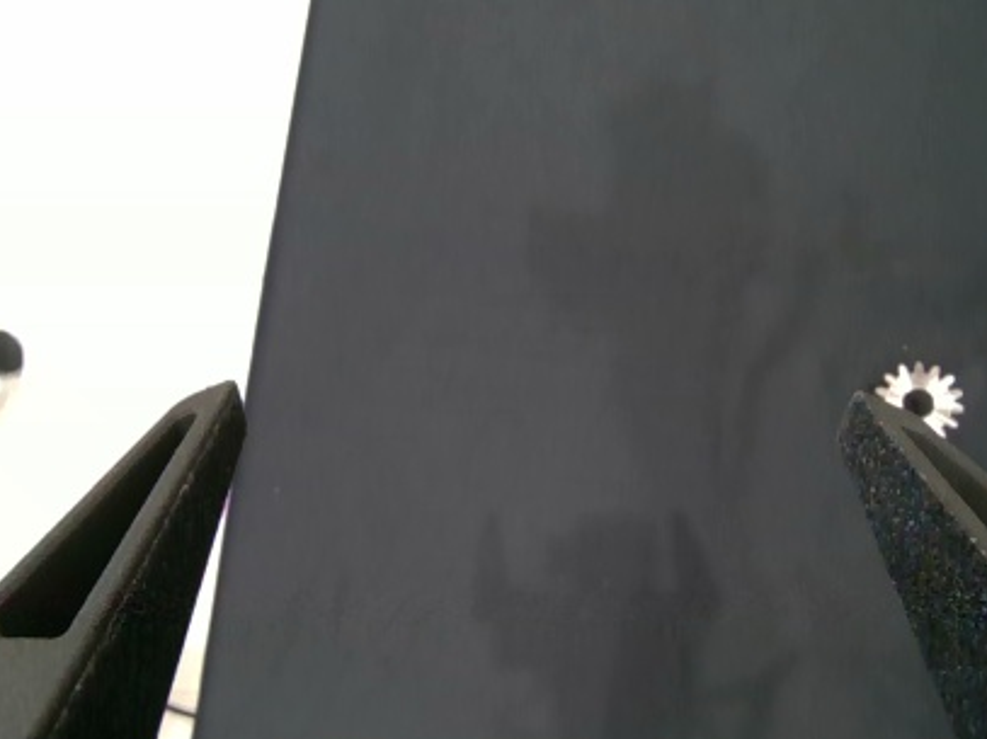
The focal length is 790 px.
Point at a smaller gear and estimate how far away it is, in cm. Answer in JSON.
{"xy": [922, 391], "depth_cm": 40.2}
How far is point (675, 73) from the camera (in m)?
0.459
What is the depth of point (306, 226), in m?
0.496
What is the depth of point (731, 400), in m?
0.440
